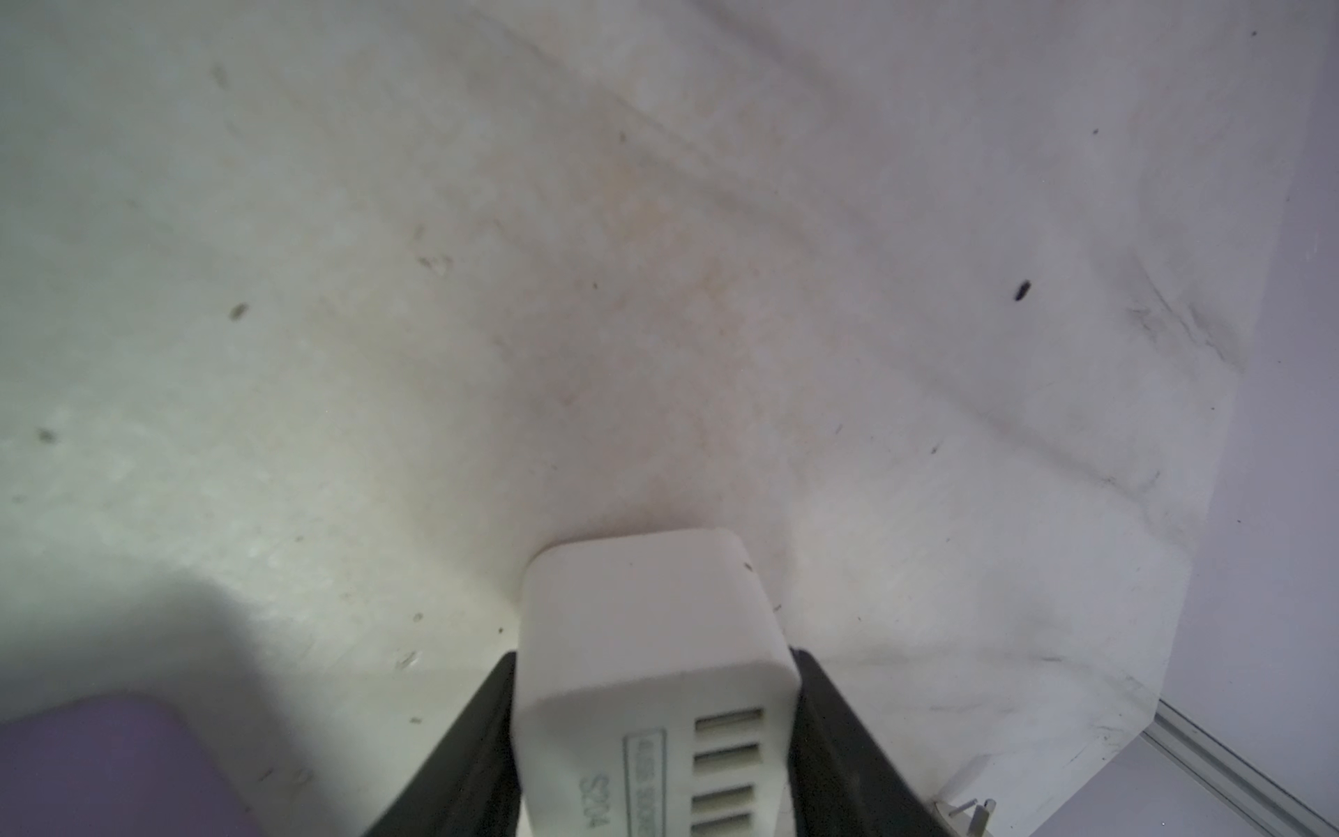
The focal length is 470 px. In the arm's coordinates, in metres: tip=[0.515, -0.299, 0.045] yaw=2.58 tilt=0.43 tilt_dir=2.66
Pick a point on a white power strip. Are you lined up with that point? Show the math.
White power strip: pixel (653, 616)
Where the gripper would land: (661, 678)
Error right in the image ~ -0.004 m
Error up in the image ~ 0.021 m
Image right, in the arm's axes = (cos(yaw), sin(yaw)) = (cos(2.58), sin(2.58)) = (-0.846, 0.533)
Image up, in the arm's axes = (-sin(yaw), cos(yaw)) = (-0.533, -0.846)
Move = error right * image right + error up * image up = -0.004 * (-0.846, 0.533) + 0.021 * (-0.533, -0.846) = (-0.008, -0.020) m
Goal = tip + move = (0.515, -0.299) + (-0.008, -0.020) = (0.507, -0.319) m
Length of the move = sqrt((-0.008)**2 + (-0.020)**2) = 0.022 m
Lined up (within 0.02 m)? 0.022 >= 0.02, so no
